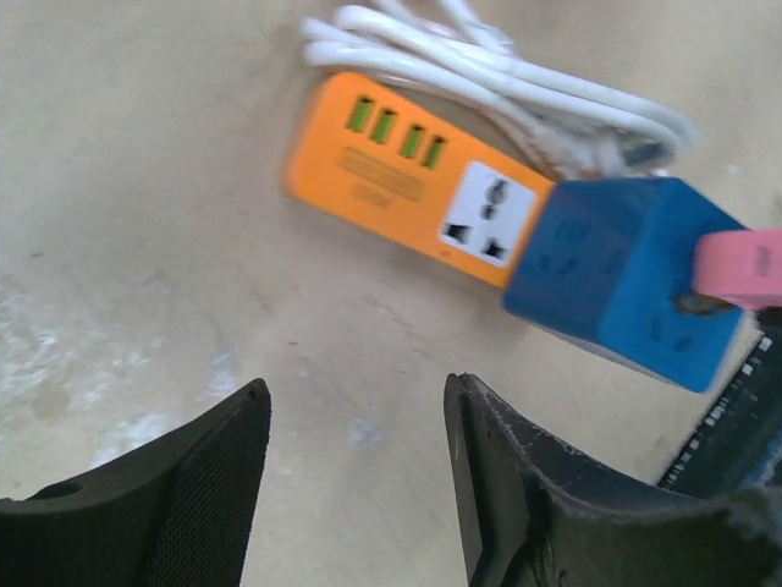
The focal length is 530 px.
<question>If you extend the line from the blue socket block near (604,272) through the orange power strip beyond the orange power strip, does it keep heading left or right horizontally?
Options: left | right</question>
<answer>left</answer>
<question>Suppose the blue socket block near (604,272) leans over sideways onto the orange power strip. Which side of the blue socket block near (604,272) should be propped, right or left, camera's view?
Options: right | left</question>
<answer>left</answer>
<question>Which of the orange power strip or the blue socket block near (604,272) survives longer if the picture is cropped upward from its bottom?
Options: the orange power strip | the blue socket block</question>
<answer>the orange power strip</answer>
